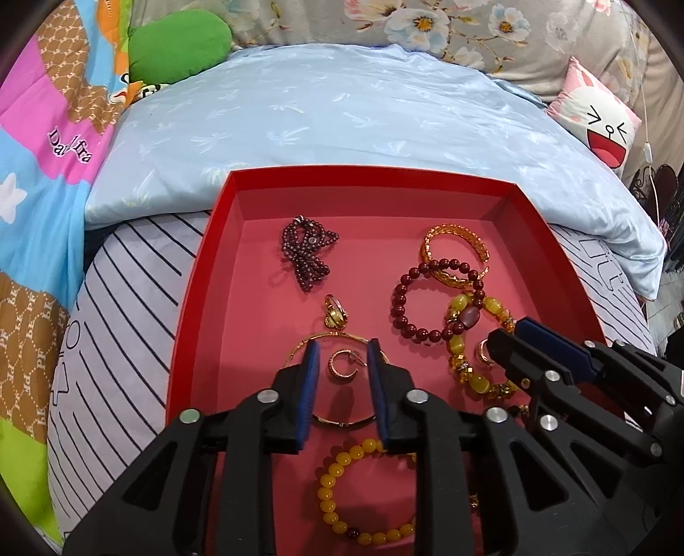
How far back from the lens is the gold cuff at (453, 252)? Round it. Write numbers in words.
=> nineteen centimetres
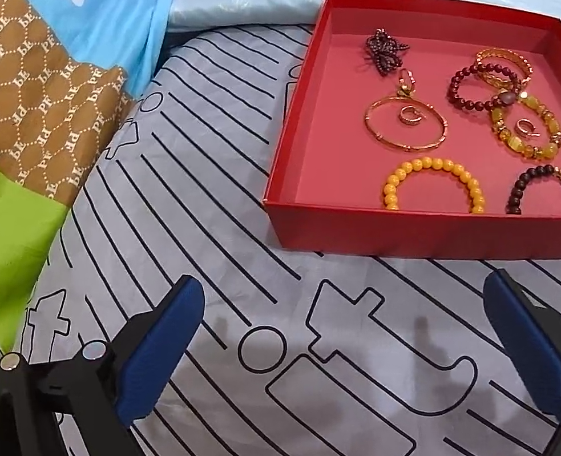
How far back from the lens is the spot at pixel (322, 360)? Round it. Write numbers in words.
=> seventeen centimetres
